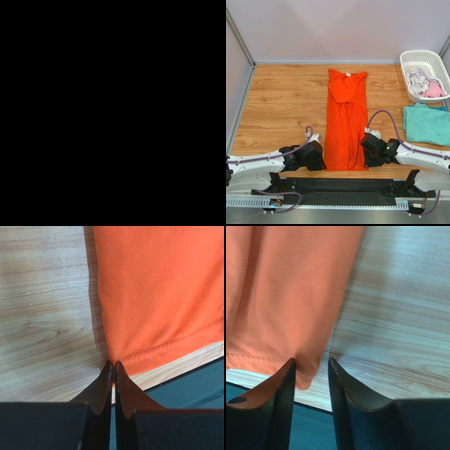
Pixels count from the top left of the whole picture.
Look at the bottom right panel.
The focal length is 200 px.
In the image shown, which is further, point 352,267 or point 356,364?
point 356,364

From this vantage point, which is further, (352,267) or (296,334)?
(296,334)

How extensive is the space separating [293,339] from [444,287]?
0.10m

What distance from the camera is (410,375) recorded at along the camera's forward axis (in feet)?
0.49

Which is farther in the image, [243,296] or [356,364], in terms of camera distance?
[356,364]

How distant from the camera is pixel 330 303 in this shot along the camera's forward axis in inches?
4.82

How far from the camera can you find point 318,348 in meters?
0.14

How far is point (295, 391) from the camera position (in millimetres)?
174

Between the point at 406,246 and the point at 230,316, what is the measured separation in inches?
4.45

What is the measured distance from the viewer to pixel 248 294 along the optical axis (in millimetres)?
126

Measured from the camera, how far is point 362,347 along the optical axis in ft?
0.46

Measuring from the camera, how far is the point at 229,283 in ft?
0.38

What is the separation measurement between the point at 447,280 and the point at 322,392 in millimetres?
119

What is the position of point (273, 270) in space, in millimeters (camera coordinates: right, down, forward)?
(-39, -40, 115)

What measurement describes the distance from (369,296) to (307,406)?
11.8 cm

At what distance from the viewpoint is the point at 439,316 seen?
123 mm

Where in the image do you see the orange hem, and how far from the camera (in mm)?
[304, 375], 156 mm

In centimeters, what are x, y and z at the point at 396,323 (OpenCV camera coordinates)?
(3.5, -0.9, 12.9)
